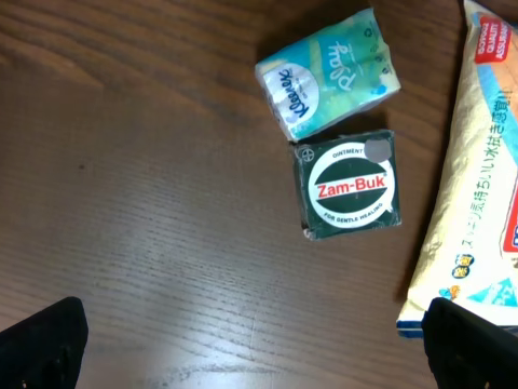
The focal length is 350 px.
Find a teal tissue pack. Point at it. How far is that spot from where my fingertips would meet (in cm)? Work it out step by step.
Where the fingertips would meet: pixel (248, 319), depth ≈ 9.5 cm
Teal tissue pack: pixel (327, 77), depth ≈ 20.3 cm
Ahead = object depth - fingertip depth = 20.3 - 9.5 = 10.8 cm
Right of the fingertips ≈ 4.4 cm
Down from the fingertips ≈ -10.2 cm
Distance = √(ahead² + right² + down²) = √(10.8² + 4.4² + (-10.2)²) = 15.5 cm
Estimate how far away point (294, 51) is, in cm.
20.3
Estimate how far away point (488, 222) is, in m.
0.213
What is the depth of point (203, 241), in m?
0.254
